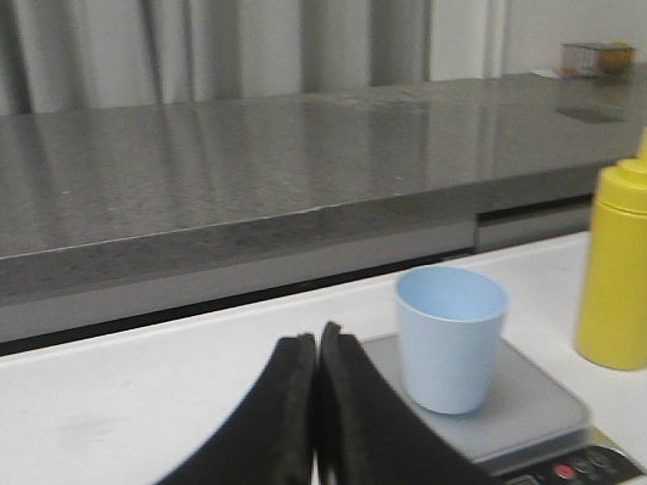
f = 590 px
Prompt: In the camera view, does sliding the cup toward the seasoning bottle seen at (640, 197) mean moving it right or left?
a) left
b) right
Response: b)

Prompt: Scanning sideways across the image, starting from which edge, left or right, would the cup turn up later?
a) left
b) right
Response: a)

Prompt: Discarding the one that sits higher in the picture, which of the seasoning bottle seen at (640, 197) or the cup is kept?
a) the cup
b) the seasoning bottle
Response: a)

